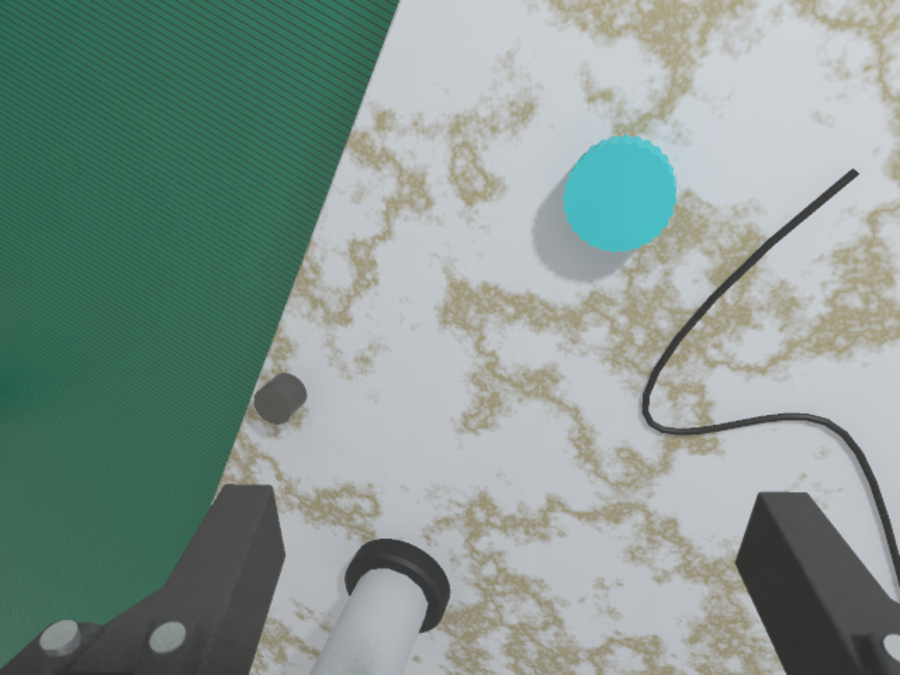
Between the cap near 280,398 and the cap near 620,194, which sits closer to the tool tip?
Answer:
The cap near 620,194 — that one's closer.
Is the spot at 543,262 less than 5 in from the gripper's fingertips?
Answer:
no
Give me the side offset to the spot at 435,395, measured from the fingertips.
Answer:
Estimate: 1.1 in left.
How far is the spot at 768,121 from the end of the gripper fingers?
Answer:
It's 11.3 in.
